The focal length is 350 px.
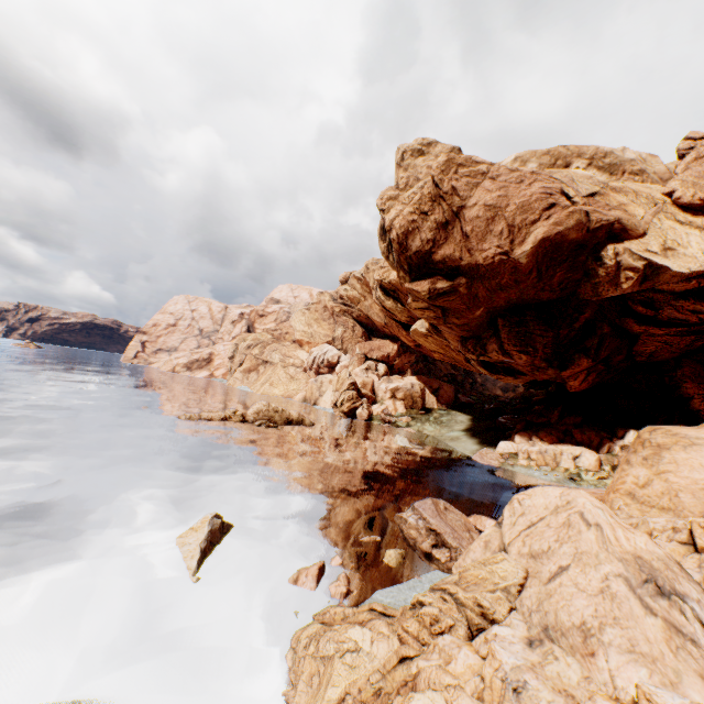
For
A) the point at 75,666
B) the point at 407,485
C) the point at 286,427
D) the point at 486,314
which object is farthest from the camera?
the point at 286,427

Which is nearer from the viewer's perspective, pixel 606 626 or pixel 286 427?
pixel 606 626

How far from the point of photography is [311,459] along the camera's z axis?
3083cm

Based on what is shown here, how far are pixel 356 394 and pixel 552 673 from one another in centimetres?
5722

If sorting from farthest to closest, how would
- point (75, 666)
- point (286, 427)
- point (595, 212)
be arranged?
point (286, 427) → point (595, 212) → point (75, 666)

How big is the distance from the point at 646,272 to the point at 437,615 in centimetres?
3785

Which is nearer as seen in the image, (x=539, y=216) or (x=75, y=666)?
(x=75, y=666)

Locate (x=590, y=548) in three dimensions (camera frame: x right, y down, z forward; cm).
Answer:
(481, 396, 711)

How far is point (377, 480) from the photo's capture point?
27.8 m

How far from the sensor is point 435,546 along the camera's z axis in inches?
623

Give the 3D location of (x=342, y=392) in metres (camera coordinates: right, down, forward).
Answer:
(-1.68, 7.23, 63.38)

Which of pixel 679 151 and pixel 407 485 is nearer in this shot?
pixel 407 485

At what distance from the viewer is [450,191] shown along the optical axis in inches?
1407

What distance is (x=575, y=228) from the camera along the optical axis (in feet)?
104

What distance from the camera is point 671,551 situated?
8.00 m

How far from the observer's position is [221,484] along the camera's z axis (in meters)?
21.7

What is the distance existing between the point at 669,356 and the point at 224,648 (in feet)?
176

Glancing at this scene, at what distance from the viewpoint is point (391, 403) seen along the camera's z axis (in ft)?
217

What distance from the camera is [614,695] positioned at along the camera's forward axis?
5699 mm

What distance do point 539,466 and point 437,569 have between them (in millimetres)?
30066

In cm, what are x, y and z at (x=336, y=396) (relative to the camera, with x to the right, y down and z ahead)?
(-292, 816, 6450)

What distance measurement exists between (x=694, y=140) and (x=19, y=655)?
224 feet

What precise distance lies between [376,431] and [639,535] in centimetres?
4527
